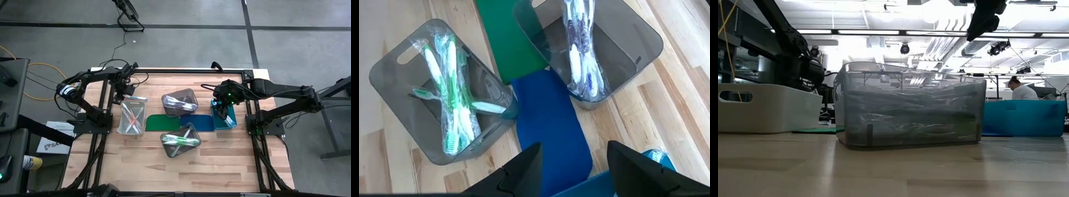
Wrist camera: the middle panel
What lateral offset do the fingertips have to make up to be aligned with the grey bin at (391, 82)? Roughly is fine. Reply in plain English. Best guess: 0.27 meters left.
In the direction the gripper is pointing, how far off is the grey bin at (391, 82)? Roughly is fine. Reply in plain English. I'd say 0.22 meters.
